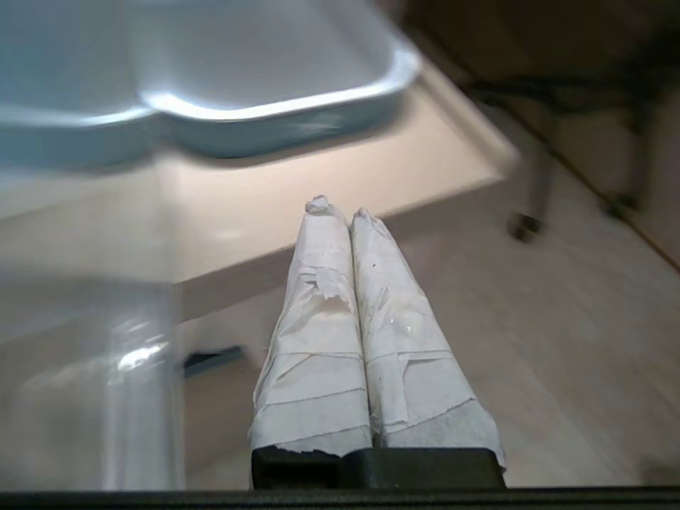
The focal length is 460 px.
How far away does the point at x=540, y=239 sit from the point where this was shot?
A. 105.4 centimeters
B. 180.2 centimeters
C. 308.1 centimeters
B

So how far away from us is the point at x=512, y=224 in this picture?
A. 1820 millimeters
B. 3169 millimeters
A

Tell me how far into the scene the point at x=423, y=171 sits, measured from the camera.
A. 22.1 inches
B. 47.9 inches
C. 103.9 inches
A

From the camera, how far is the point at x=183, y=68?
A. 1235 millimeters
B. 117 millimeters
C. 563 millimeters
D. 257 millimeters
C

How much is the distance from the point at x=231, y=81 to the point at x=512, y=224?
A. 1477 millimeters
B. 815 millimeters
A

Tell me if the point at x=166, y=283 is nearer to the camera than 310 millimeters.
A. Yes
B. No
B

